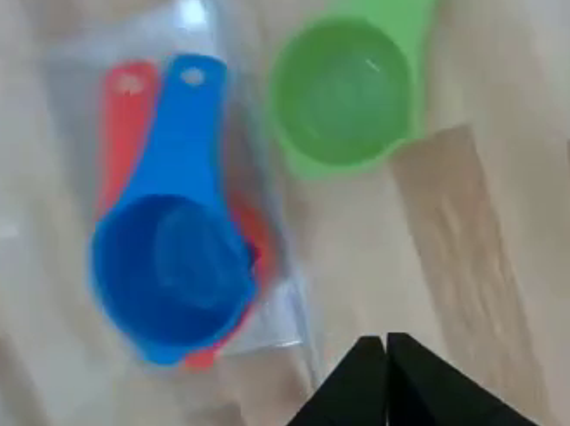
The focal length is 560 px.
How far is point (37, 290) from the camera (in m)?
0.352
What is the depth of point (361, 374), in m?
0.086
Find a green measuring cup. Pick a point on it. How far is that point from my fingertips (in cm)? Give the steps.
Where the fingertips would meet: pixel (381, 360), depth: about 11.0 cm
Green measuring cup: pixel (345, 109), depth: about 28.9 cm
Forward = object depth - fingertip depth = 28.9 - 11.0 = 17.9 cm
Right of the fingertips: about -0.2 cm
Down from the fingertips: about -9.8 cm
Distance = sqrt(forward^2 + right^2 + down^2) = sqrt(17.9^2 + (-0.2)^2 + (-9.8)^2) = 20.4 cm
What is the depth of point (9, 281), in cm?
35.4
